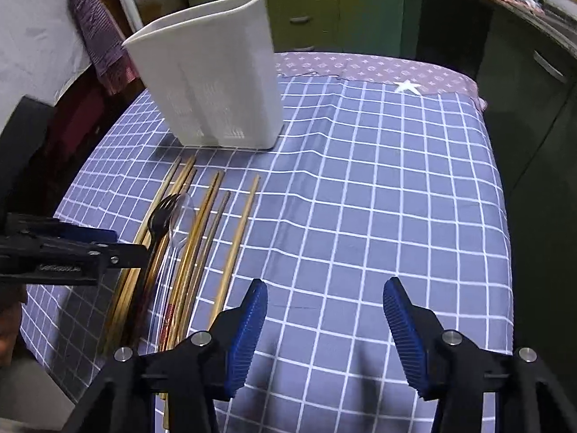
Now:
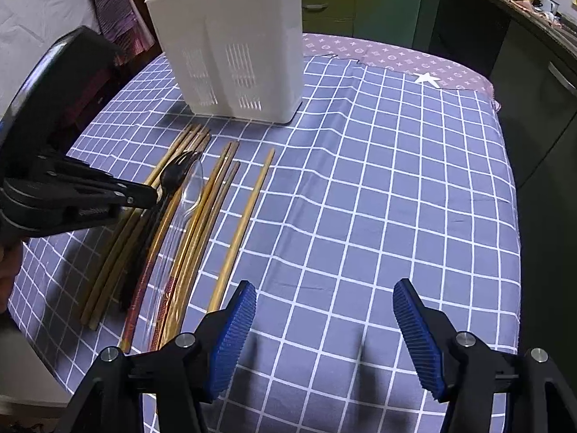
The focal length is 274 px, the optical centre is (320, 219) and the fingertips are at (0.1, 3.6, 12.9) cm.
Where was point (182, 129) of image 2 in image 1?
[173, 161]
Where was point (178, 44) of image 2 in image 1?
[159, 82]
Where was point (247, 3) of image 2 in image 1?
[215, 39]
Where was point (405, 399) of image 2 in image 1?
[398, 407]
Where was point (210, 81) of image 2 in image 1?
[193, 114]
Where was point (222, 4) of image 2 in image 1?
[195, 43]
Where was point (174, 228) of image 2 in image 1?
[169, 258]
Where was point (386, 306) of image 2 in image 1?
[373, 320]
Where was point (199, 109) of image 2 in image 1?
[187, 141]
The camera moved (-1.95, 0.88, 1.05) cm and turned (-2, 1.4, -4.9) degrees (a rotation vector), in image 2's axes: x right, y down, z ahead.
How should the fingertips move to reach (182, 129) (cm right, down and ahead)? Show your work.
Match in image 1: (173, 161)
Lens distortion: large, but it mostly cancels out here
Corrected for the turn = (173, 161) rotated by (2, -1.4, 4.9) degrees = (169, 137)
Shift in x = 169 - 182 = -13 px
Pixels from centre = 169 - 320 = -151 px
Depth = (focal length × move right - pixels from centre × move ahead) / shift = (274 × (-1.95) - (-151) × 1.05) / (-13) = (-534.3 - (-158.55)) / (-13) = -375.75 / (-13) = 28.9 cm
Right of the camera ≈ -16.8 cm
Down from the camera ≈ -11.0 cm
From the fingertips = (right, down, depth) - fingertips = (-16.8, -11.0, 28.9) - (0.1, 3.6, 12.9) = (-16.9, -14.6, 16.0) cm
Between the fingers? no
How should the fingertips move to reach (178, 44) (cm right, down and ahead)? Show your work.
Match in image 1: (159, 82)
Lens distortion: large, but it mostly cancels out here
Corrected for the turn = (159, 82) rotated by (2, -1.4, 4.9) degrees = (160, 54)
Shift in x = 160 - 178 = -18 px
Pixels from centre = 160 - 320 = -160 px
Depth = (focal length × move right - pixels from centre × move ahead) / shift = (274 × (-1.95) - (-160) × 1.05) / (-18) = (-534.3 - (-168)) / (-18) = -366.3 / (-18) = 20.4 cm
Right of the camera ≈ -14.3 cm
Down from the camera ≈ -17.6 cm
From the fingertips = (right, down, depth) - fingertips = (-14.3, -17.6, 20.4) - (0.1, 3.6, 12.9) = (-14.4, -21.2, 7.5) cm
Between the fingers? no
